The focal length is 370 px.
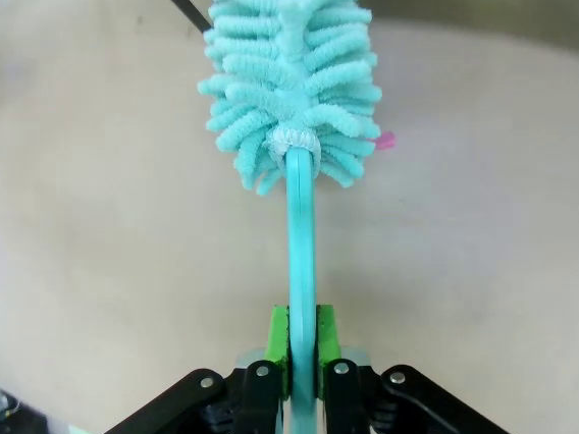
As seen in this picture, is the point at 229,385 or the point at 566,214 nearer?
the point at 229,385

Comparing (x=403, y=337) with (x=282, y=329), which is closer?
(x=282, y=329)

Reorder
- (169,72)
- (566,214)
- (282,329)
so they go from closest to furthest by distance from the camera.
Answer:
(282,329) < (566,214) < (169,72)

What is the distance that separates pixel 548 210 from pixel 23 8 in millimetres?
610

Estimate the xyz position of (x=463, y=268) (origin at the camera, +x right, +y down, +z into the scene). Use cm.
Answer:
(12.9, 3.8, 25.1)

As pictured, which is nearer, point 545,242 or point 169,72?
point 545,242

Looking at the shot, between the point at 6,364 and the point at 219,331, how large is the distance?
32.7cm

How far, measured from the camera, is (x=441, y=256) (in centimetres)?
25.4

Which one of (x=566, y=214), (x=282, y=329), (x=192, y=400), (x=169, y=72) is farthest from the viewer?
(x=169, y=72)

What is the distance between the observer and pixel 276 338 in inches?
4.73

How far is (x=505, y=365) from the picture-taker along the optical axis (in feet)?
0.80

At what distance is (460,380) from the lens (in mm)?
251

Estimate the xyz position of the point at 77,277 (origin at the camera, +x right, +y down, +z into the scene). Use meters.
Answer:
(-0.205, 0.059, 0.313)

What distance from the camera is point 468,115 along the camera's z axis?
9.72 inches

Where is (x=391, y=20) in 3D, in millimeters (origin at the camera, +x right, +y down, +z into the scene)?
(82, -156, 256)

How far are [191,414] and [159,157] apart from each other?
0.24 meters

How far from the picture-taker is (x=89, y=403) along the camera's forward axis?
318mm

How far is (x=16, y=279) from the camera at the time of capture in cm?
33.3

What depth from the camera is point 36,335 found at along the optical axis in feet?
1.08

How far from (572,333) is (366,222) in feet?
0.68

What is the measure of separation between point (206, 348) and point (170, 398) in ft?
0.69

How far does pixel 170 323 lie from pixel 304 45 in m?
0.25

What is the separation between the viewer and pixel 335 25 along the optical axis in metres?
0.12
